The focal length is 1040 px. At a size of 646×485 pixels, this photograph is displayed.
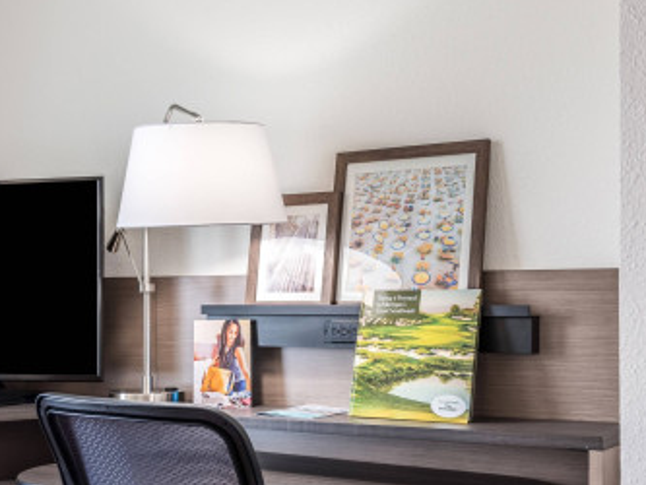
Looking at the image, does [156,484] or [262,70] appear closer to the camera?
[156,484]

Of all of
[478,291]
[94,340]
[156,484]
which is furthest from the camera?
[94,340]

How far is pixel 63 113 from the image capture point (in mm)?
3121

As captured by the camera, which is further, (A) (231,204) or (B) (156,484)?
(A) (231,204)

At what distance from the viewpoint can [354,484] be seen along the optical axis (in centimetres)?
230

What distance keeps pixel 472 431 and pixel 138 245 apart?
48.0 inches

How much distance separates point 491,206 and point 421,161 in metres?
0.20

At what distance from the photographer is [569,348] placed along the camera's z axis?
90.5 inches

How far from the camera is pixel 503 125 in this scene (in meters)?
2.43

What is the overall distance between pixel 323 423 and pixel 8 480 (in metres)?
1.03

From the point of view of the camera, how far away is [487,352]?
93.4 inches

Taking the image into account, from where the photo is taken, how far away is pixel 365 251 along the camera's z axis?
254cm

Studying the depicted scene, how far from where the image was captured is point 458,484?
91.8 inches

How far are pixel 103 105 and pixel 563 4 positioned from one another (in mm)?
1363

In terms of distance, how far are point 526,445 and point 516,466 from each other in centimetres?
21

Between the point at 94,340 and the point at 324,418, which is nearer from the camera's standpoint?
the point at 324,418

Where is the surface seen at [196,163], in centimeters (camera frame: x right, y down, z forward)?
(-30, -18, 245)

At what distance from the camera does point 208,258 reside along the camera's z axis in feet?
9.31

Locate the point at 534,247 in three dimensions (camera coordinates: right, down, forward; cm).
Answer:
(47, 1, 237)

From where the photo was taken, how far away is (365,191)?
257 centimetres

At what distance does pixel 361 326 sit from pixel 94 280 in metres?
0.79

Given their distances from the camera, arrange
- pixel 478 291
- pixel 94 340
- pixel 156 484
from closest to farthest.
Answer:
pixel 156 484, pixel 478 291, pixel 94 340

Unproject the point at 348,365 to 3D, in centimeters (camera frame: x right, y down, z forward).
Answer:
(6, 30, 254)
